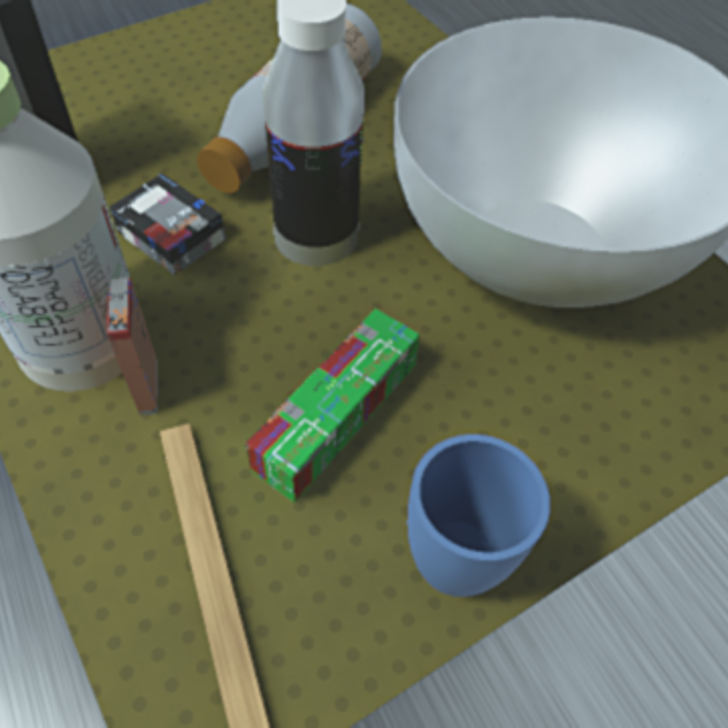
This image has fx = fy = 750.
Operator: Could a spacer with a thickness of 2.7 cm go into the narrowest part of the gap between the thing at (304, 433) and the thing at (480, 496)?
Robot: yes
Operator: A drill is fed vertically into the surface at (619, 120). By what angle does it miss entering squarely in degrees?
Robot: 62
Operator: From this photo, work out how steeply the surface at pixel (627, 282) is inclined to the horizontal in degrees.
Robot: 78
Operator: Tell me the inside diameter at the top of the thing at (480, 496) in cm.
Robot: 4.5
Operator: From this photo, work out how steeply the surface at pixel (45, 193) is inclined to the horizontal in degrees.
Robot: 56
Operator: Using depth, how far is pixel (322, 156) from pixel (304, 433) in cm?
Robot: 13.7
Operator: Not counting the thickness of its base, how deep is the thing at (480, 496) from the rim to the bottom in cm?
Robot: 6.0
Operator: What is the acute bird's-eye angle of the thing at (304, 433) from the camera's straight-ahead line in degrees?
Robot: 34
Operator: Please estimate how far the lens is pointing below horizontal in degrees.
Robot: 55
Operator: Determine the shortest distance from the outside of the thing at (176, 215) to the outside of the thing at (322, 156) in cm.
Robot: 2.9
